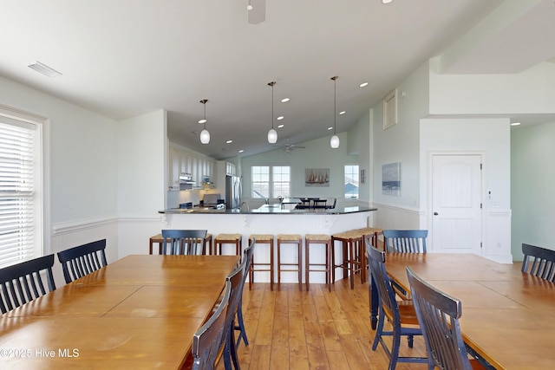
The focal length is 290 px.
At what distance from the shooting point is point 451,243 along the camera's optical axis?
16.5 feet

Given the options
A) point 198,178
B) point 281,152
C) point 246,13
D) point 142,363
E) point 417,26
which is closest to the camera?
point 142,363

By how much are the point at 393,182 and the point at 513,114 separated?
2320 mm

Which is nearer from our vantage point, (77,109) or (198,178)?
(77,109)

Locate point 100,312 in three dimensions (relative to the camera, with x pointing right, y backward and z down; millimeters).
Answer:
(-869, -1439, 624)

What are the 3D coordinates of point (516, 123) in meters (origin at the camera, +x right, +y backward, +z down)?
(4.26, -5.24, -1.10)

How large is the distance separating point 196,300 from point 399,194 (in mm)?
5265

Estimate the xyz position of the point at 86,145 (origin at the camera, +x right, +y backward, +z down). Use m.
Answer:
(-2.57, -3.95, -0.54)

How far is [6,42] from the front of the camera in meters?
2.21

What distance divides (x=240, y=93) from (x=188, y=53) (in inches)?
55.8

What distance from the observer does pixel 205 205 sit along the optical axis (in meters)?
8.05

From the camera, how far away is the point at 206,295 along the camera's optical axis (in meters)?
1.68

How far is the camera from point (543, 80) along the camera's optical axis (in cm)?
456

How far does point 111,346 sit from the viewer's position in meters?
1.13

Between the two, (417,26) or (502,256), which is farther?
(502,256)

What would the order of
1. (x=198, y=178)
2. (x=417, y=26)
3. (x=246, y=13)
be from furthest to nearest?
1. (x=198, y=178)
2. (x=417, y=26)
3. (x=246, y=13)

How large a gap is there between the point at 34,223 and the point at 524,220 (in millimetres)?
7880

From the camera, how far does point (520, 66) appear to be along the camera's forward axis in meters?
4.21

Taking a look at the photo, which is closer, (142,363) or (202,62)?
(142,363)

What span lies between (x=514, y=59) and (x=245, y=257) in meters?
4.53

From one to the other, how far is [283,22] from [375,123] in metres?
5.43

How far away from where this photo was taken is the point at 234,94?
4.32 m

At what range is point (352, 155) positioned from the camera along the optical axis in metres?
11.0
